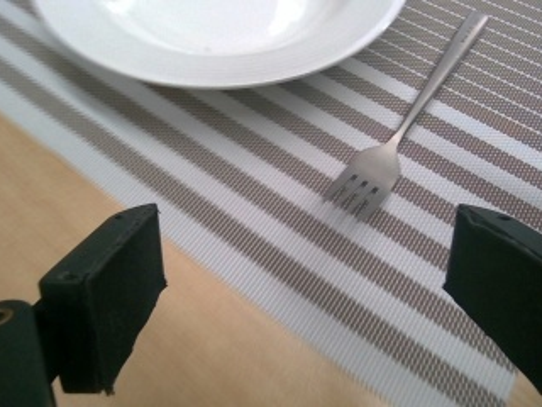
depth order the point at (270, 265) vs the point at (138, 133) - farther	The point at (138, 133).
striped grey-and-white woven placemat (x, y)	(270, 255)
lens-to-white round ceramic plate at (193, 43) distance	0.215 metres.
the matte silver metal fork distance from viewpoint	0.199 metres.
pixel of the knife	Can't see any knife.
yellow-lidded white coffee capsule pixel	Yellow-lidded white coffee capsule not visible.
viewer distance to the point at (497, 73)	0.219 metres.
